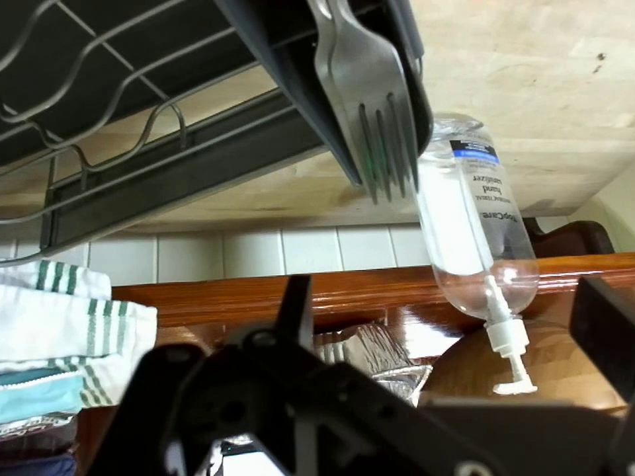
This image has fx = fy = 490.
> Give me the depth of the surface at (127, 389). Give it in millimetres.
Maybe 99 mm.
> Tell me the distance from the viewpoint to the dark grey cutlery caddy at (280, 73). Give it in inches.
About 7.8 in from the camera.
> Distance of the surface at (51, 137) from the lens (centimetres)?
I'd say 36.3 cm.
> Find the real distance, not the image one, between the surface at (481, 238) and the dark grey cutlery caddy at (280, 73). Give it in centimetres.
28.8 cm or so.
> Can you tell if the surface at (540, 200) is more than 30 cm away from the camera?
Yes
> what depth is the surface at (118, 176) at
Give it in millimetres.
The depth is 362 mm.
